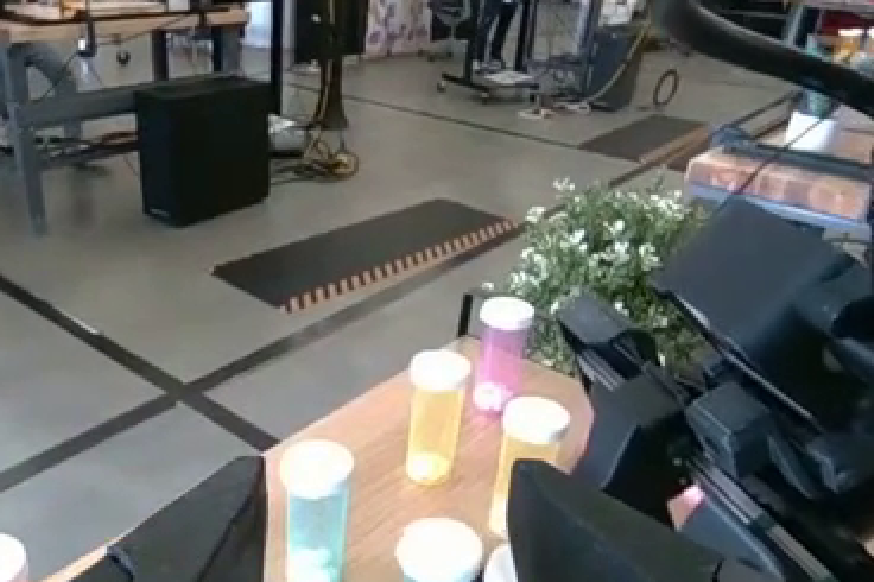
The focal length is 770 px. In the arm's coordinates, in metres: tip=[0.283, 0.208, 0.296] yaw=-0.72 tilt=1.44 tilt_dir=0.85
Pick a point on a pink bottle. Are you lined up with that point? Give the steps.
Pink bottle: at (504, 355)
Going straight down, the gripper lands: below the picture
Error right in the picture ≈ 0.083 m
Error up in the picture ≈ 0.277 m
Picture right, in the arm's axes = (cos(yaw), sin(yaw)) = (cos(-0.72), sin(-0.72)) = (0.752, -0.659)
Picture up, in the arm's axes = (-sin(yaw), cos(yaw)) = (0.659, 0.752)
Move = error right * picture right + error up * picture up = 0.083 * (0.752, -0.659) + 0.277 * (0.659, 0.752) = (0.245, 0.154) m
Target = tip + move = (0.283, 0.208) + (0.245, 0.154) = (0.528, 0.362) m
Length of the move = sqrt(0.245^2 + 0.154^2) = 0.289 m
Lined up (within 0.02 m)? 0.289 >= 0.02, so no
